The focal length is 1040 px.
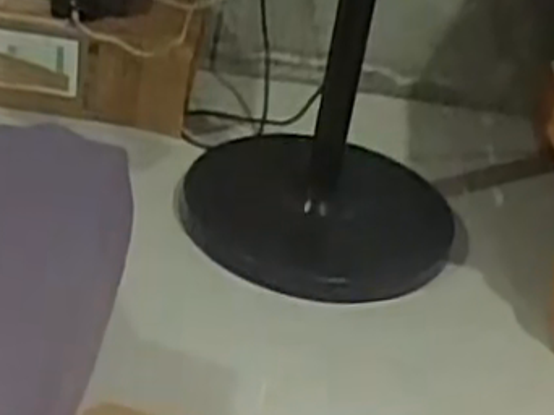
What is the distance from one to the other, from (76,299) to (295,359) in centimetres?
74.6

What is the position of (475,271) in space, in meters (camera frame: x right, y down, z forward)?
(0.325, 0.109, 1.788)

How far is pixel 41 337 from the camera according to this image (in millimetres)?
828

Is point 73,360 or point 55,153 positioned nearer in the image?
point 55,153

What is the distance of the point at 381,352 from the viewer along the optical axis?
161.7 cm

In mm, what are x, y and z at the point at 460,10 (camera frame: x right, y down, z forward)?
(387, -417, 2373)

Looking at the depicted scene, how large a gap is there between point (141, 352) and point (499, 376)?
62.2cm

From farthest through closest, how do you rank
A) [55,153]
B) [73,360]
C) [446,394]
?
1. [446,394]
2. [73,360]
3. [55,153]

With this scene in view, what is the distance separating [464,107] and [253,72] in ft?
1.60

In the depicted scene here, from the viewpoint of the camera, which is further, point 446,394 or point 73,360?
point 446,394

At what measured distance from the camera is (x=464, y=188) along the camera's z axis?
83.01 inches

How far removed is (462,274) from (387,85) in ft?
2.27

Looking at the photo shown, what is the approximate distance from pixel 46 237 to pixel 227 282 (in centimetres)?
83.3

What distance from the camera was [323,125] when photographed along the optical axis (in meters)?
1.75

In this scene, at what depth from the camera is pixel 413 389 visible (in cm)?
161.8

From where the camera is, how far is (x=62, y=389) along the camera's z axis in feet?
2.75

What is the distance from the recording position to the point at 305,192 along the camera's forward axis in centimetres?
181.1

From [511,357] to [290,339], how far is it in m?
0.38

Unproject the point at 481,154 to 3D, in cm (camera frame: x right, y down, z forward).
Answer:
(46.6, -11.6, 252.4)

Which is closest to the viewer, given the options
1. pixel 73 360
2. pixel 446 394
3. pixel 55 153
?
pixel 55 153

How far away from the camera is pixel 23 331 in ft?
2.69

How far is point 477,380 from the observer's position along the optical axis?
66.48 inches
